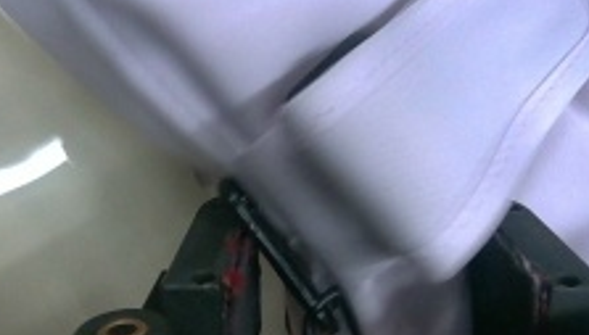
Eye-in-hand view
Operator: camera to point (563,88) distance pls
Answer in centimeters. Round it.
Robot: The camera is 8 cm from point (563,88).
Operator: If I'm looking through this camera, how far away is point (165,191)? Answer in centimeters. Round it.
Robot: Close to 15 cm.
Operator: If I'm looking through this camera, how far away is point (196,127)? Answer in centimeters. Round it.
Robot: The depth is 9 cm.
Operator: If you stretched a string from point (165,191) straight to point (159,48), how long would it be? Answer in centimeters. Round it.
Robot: About 7 cm, straight-line.
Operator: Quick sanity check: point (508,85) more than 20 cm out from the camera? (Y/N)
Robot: N
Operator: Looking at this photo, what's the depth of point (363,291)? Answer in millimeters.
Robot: That's 83 mm.
